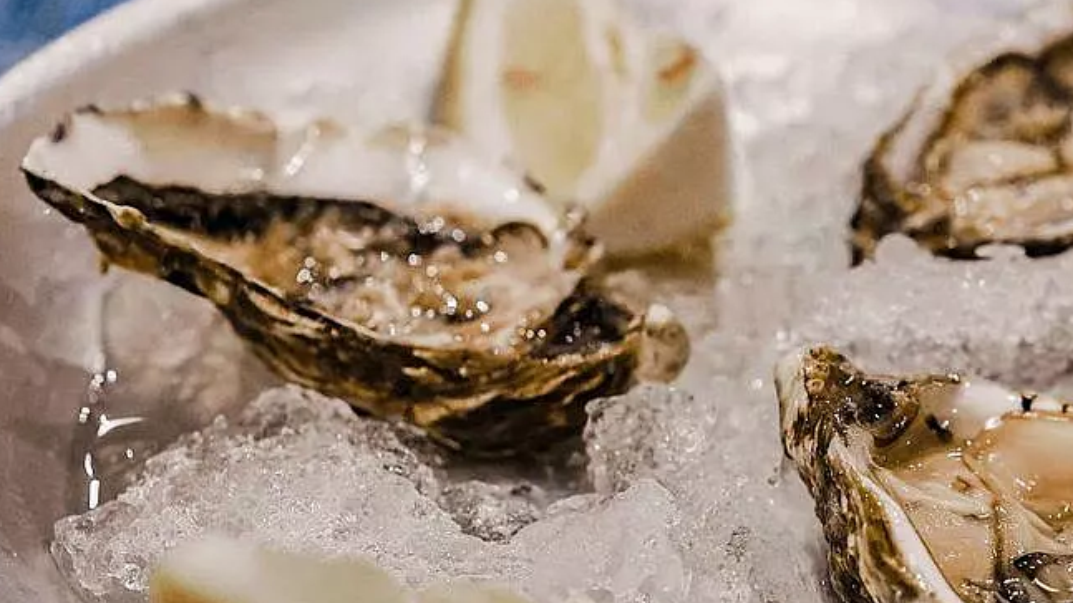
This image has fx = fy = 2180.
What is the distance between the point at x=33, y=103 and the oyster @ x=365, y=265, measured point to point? 5.4 centimeters
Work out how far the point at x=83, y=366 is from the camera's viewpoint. 31.2 centimeters
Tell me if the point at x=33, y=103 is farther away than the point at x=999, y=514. yes
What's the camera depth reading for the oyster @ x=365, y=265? 32.1 centimeters
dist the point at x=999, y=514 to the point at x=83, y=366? 13.4 centimeters
